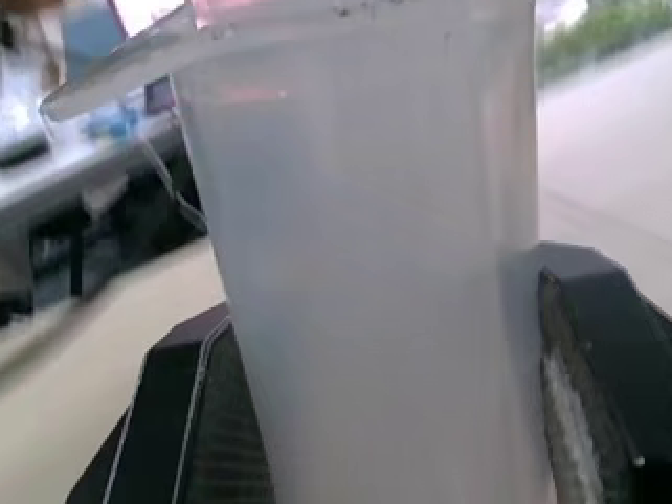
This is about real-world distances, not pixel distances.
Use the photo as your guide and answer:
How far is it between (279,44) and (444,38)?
15 millimetres

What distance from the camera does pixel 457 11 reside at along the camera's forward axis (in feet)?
0.247

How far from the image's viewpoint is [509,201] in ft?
0.274

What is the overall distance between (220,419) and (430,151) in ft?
0.106

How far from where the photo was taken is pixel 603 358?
0.073 m

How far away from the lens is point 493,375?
3.37 inches

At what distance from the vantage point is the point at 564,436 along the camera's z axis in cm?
8.4

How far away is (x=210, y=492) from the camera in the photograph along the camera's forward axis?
0.228 ft

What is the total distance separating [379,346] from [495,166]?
21 mm

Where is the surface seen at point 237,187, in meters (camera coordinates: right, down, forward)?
(-0.010, -0.006, 0.081)

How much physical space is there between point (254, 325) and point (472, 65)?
1.31 inches

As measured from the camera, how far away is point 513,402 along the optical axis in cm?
8.8

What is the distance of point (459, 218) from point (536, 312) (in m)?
0.016

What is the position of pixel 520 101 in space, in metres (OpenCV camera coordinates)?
(0.018, -0.015, 0.082)

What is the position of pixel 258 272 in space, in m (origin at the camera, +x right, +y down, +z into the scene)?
(-0.008, 0.002, 0.083)

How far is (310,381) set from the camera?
8.4 cm

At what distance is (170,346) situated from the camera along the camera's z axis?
86 mm
